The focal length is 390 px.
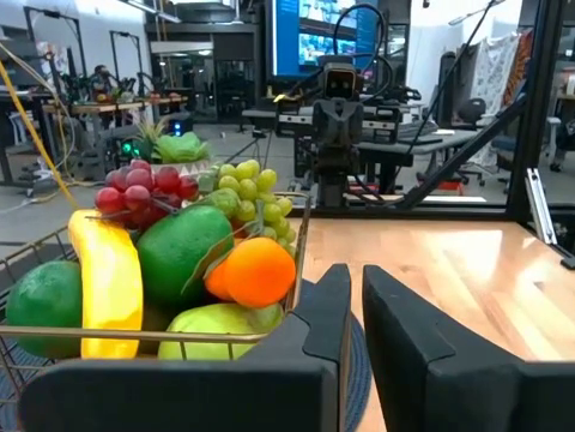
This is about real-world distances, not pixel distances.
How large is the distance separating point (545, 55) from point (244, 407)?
802 millimetres

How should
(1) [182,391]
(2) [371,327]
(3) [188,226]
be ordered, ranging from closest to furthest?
(1) [182,391] < (2) [371,327] < (3) [188,226]

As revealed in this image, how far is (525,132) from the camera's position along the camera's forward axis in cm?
67.6

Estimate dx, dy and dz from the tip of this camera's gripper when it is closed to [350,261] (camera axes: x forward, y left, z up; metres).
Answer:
(0.462, -0.075, -0.047)

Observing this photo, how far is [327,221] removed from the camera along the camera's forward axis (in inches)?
29.07

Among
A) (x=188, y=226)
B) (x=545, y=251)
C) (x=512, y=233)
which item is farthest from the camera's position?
(x=512, y=233)

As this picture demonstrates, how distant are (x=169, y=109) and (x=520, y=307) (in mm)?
5697

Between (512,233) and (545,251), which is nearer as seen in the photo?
(545,251)

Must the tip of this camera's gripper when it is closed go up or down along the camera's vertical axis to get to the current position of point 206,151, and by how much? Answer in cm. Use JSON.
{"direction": "up", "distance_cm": 12.9}

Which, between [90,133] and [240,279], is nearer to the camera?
[240,279]

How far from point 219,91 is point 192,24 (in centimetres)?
92.2

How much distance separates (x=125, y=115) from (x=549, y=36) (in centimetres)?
514.6

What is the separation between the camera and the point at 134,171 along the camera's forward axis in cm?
30.1

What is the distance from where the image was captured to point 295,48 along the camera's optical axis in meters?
1.450

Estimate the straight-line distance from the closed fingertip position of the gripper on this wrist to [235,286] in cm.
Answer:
13.4

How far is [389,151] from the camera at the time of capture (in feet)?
3.847

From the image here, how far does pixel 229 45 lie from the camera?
17.224 feet

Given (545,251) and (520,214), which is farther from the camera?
(520,214)

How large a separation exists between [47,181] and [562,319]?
4.801 metres

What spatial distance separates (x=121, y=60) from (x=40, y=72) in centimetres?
129.5

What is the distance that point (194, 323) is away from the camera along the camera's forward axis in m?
0.235

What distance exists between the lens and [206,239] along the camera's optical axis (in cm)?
28.8

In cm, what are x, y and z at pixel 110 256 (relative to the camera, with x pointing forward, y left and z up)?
(26.0, 11.4, -2.6)

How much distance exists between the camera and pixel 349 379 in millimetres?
331

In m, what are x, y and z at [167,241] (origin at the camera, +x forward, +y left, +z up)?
(0.285, 0.086, -0.019)

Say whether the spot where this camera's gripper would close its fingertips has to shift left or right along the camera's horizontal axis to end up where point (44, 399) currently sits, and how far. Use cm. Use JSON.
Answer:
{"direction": "left", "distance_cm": 4.1}

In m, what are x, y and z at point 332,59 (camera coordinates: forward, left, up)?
(0.620, -0.073, 0.251)
